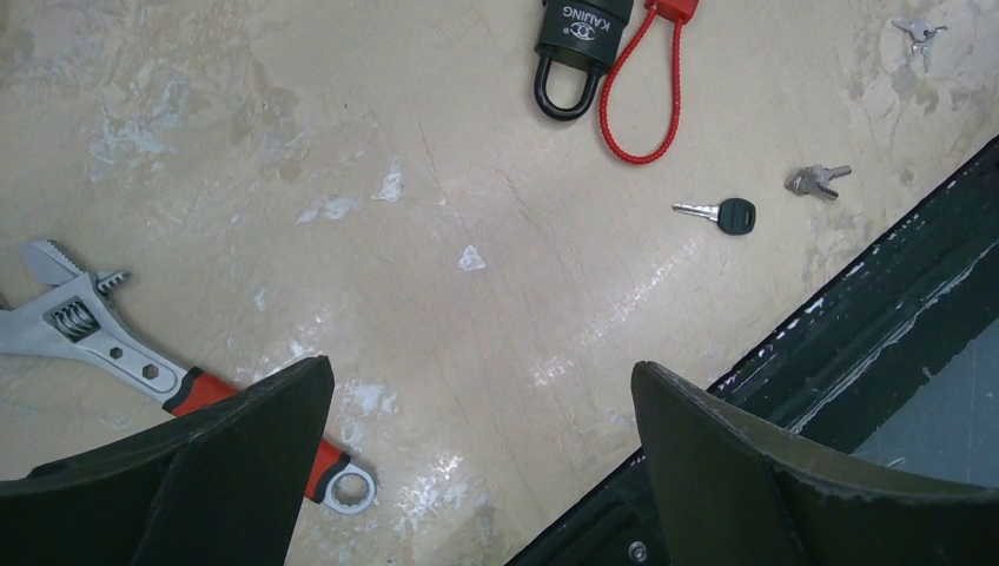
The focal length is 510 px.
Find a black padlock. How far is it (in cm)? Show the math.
Pixel: (584, 24)
Endpoints: (537, 51), (613, 63)
Apparent size = √((613 - 537)² + (63 - 51)²) = 77 px
True size ≈ 5.1 cm
Depth = focal length · true size / apparent size = 510 · 5.1 / 77 = 33.8 cm
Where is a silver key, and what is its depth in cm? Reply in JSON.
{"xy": [809, 183], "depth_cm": 37.2}
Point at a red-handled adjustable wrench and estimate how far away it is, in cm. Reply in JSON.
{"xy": [67, 327], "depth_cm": 28.0}
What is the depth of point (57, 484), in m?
0.061
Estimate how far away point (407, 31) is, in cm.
32.5
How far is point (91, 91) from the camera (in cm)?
29.2
